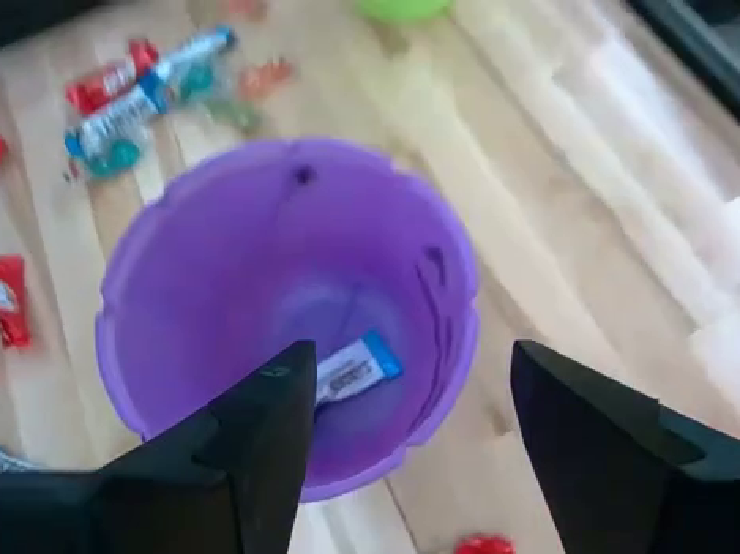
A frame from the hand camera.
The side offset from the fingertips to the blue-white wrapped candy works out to 28 millimeters left.
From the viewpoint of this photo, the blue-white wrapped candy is 334 millimeters away.
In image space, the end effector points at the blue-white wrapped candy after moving down.
